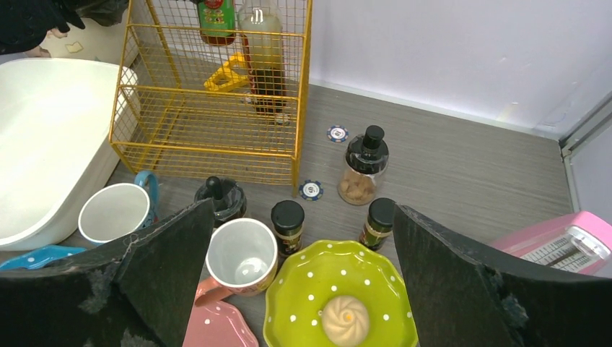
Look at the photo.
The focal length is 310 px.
[request] If the blue mug at (x=120, y=210) rolls and bumps the bottle at (x=219, y=16), does the bottle at (x=219, y=16) get pushed left or right as the camera sees it?
[reply] right
[request] Would the pink mug at (x=241, y=256) have a bigger row number than the bottle at (x=219, y=16) in an image array where row 0 is the top?
[reply] yes
[request] Which would survive longer if the image were gradually cropped from the right: the pink mug at (x=241, y=256) or the blue mug at (x=120, y=210)?
[reply] the blue mug
